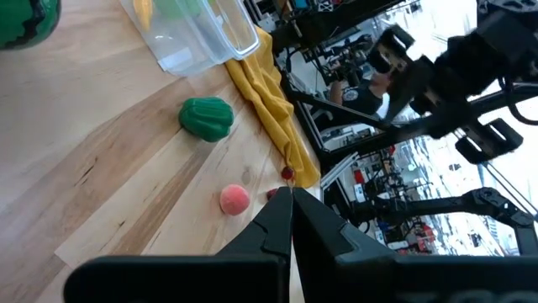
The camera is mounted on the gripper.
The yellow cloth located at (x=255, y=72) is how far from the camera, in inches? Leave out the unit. 20.0
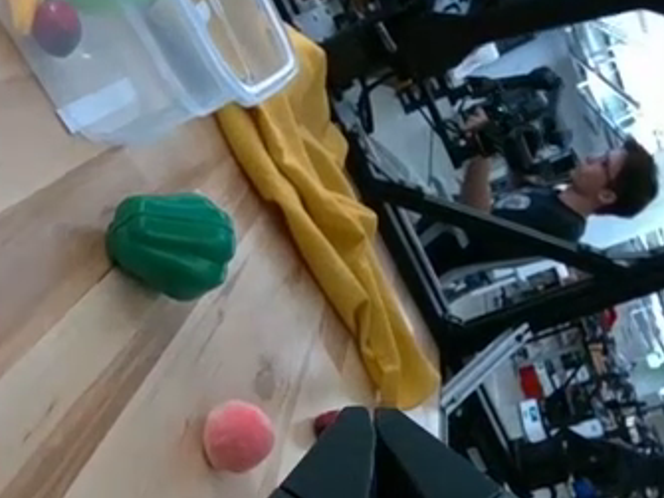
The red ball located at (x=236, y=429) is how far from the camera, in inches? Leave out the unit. 11.8
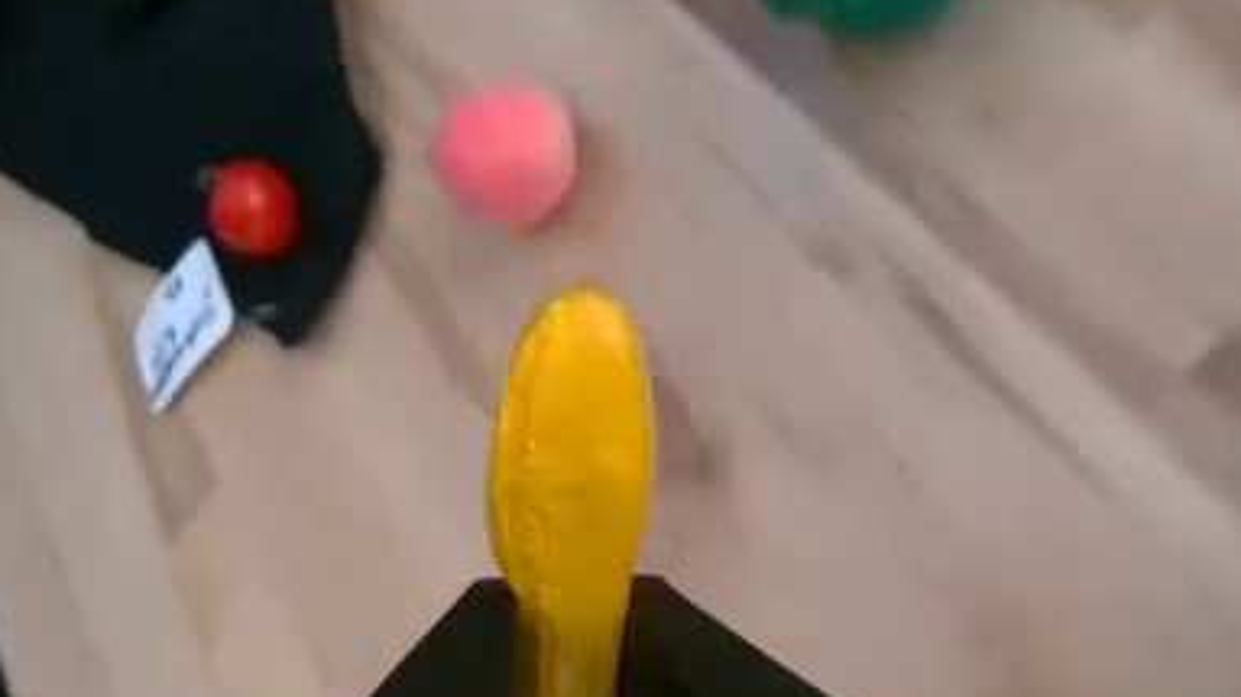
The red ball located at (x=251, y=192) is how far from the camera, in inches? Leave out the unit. 11.5
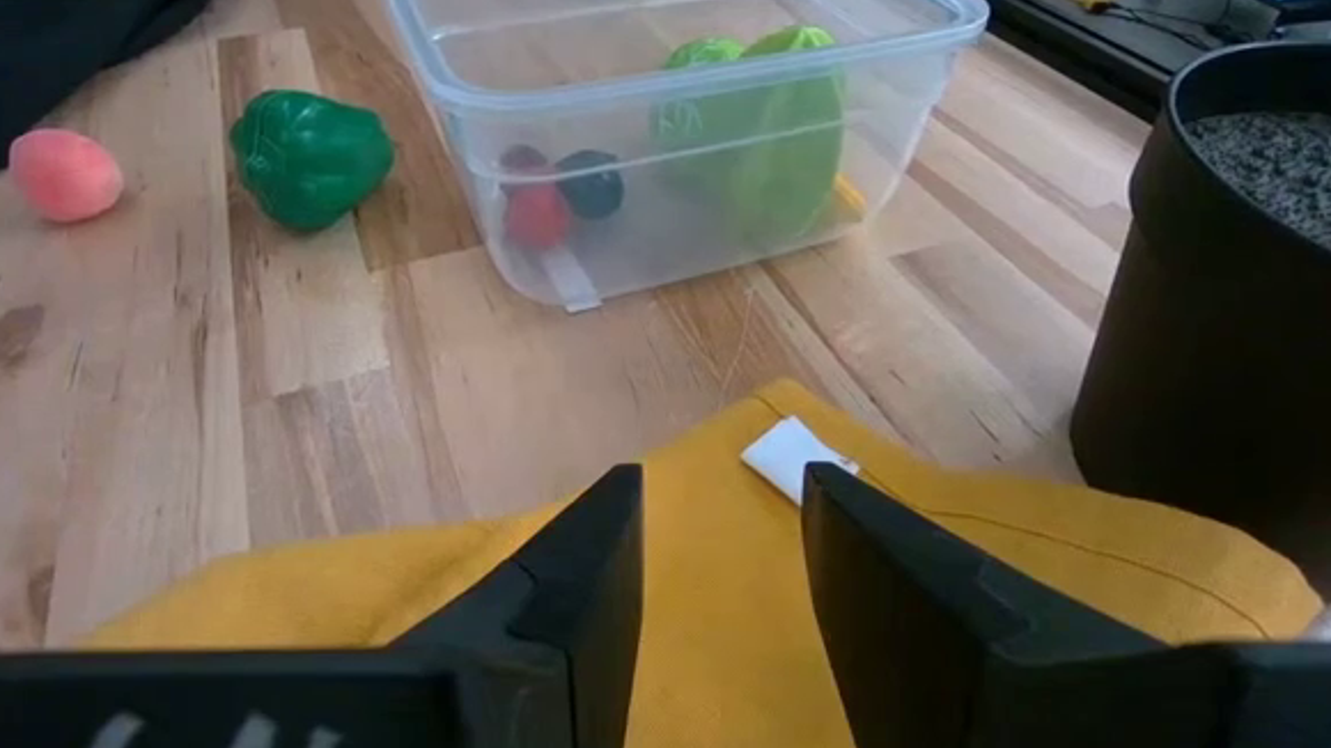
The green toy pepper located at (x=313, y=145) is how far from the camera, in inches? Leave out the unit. 10.1
